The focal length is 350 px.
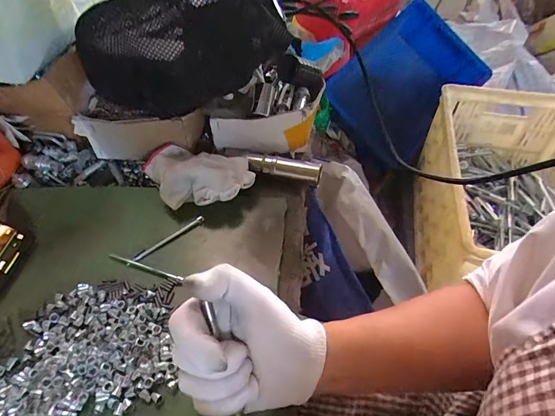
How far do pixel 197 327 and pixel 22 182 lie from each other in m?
0.356

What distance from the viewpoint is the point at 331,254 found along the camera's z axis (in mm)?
599

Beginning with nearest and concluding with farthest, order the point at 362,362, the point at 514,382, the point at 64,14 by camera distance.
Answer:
the point at 514,382, the point at 362,362, the point at 64,14

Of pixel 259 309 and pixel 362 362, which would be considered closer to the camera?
pixel 259 309

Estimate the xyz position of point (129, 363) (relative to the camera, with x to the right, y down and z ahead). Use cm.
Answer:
(-12.1, 12.7, 28.3)

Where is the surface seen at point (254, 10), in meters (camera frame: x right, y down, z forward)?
(-0.027, -0.229, 0.401)

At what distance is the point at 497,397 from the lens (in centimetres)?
21.7

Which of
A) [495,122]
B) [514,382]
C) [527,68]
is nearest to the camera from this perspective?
[514,382]

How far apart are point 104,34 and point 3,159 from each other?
19.6cm

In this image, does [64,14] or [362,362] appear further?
[64,14]

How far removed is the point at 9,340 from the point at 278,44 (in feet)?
1.373

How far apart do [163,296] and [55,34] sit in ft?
1.055

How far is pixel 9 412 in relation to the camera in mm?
265

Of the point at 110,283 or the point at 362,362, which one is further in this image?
the point at 110,283

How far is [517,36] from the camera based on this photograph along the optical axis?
3.562ft

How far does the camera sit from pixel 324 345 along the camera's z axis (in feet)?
0.823

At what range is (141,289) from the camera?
0.331 m

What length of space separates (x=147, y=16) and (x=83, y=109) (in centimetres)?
14.0

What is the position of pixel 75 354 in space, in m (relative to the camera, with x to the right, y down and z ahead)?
(-0.167, 0.121, 0.286)

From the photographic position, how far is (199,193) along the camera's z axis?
37.3 centimetres

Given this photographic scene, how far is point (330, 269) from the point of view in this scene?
600 millimetres

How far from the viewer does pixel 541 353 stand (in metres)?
0.203

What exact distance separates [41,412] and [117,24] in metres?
0.402
